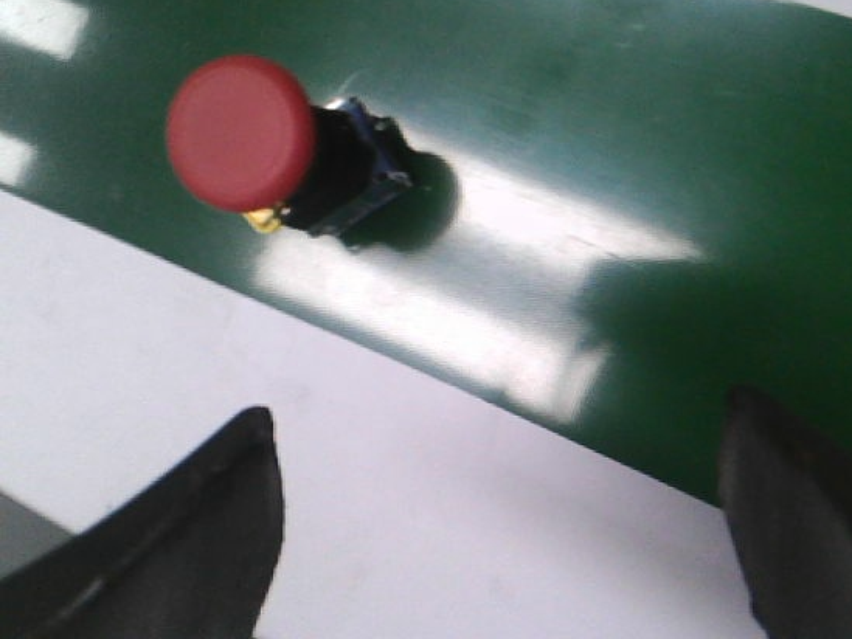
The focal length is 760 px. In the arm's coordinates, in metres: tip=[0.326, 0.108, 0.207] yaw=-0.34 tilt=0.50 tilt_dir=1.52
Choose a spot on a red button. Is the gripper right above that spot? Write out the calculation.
Red button: at (239, 127)
Going straight down, the gripper lands at: (570, 397)
Error right in the image ≈ -0.054 m
Error up in the image ≈ 0.060 m
Image right, in the arm's axes = (cos(yaw), sin(yaw)) = (cos(-0.34), sin(-0.34)) = (0.943, -0.333)
Image up, in the arm's axes = (-sin(yaw), cos(yaw)) = (0.333, 0.943)
Move = error right · image right + error up · image up = -0.054 · (0.943, -0.333) + 0.060 · (0.333, 0.943) = (-0.031, 0.075) m
Goal = tip + move = (0.326, 0.108) + (-0.031, 0.075) = (0.295, 0.183) m
Length of the move = √((-0.031)² + 0.075²) = 0.081 m
Lined up (within 0.02 m)? 0.081 ≥ 0.02, so no
